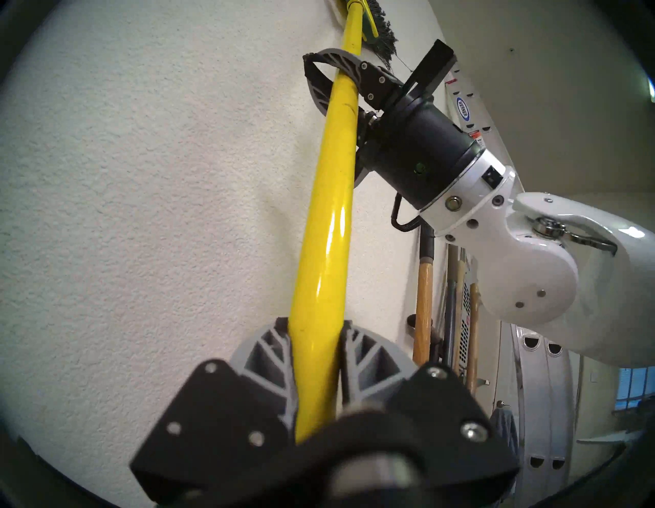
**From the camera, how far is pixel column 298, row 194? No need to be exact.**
Roughly 32 cm.

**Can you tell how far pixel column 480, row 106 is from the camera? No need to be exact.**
Roughly 105 cm.

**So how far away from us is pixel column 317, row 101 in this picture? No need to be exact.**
Roughly 23 cm.

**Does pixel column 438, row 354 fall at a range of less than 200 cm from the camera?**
Yes.

